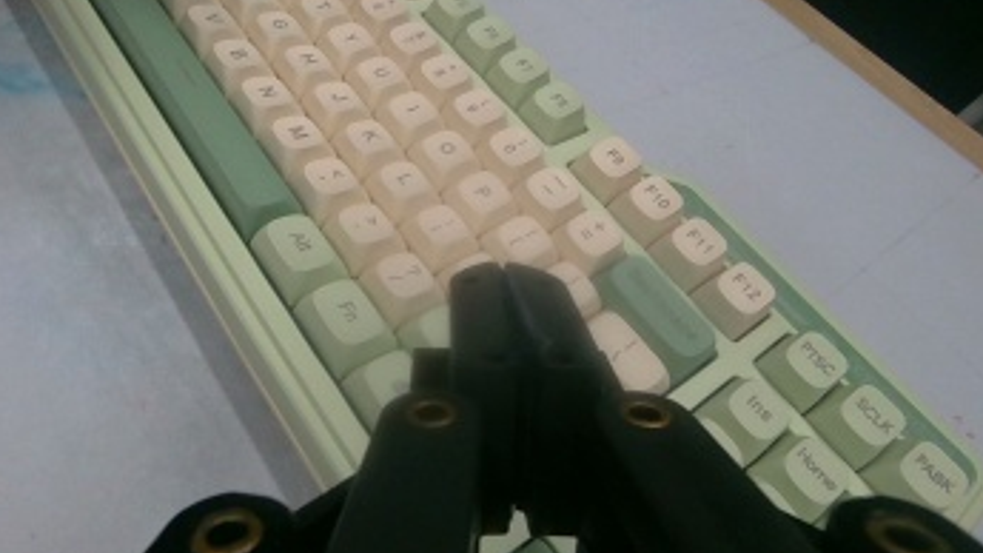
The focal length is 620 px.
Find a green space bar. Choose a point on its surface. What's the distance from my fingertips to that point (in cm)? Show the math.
Where the fingertips would meet: pixel (500, 335), depth ≈ 11.2 cm
Green space bar: pixel (249, 189), depth ≈ 16.6 cm
Ahead = object depth - fingertip depth = 16.6 - 11.2 = 5.4 cm
Right of the fingertips ≈ -6.3 cm
Down from the fingertips ≈ -3.6 cm
Straight-line distance = √(ahead² + right² + down²) = √(5.4² + (-6.3)² + (-3.6)²) = 9.0 cm
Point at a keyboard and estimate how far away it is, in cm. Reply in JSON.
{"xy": [366, 149], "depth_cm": 18.2}
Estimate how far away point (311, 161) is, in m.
0.177
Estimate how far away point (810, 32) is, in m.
0.416
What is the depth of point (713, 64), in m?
0.330
